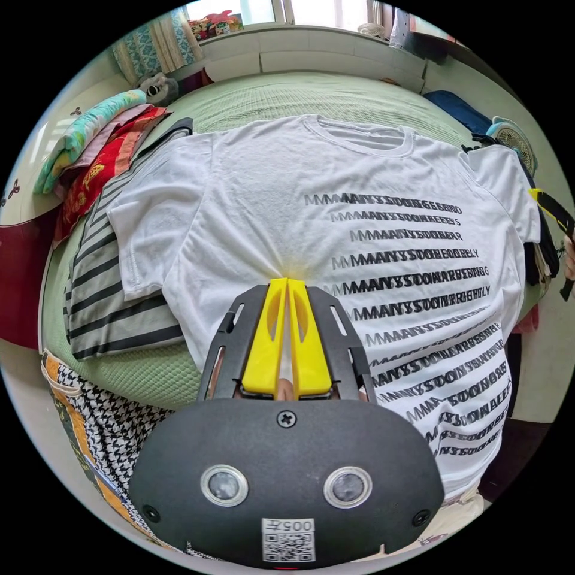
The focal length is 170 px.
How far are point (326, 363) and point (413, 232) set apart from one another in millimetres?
183

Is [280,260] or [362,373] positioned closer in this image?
[362,373]

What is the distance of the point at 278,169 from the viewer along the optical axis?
0.596ft

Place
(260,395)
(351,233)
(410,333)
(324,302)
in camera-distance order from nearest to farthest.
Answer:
1. (260,395)
2. (324,302)
3. (410,333)
4. (351,233)

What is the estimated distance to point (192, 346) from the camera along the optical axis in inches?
5.30

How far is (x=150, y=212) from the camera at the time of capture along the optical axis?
0.486 feet

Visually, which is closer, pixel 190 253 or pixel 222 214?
pixel 190 253

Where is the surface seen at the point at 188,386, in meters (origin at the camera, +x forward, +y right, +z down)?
(0.148, -0.112, 0.107)

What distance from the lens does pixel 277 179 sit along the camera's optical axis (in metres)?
0.178

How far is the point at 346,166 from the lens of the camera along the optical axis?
0.182m

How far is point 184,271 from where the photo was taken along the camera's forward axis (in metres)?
0.139

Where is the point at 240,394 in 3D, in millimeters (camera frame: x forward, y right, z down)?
(60, -20, 43)

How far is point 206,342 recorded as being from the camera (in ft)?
0.428

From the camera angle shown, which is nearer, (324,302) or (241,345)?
(241,345)

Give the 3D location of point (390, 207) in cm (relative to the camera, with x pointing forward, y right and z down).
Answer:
(16.8, 12.2, -10.0)

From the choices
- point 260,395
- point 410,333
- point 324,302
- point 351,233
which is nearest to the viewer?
point 260,395

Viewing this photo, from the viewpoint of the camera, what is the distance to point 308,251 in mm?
161

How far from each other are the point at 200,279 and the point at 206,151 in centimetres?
20.8

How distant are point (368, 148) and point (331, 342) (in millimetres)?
293

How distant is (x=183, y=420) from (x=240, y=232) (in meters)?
0.166

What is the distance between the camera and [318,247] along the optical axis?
16.2 cm

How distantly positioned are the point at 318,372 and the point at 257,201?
7.05 inches

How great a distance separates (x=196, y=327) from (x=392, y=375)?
0.189m
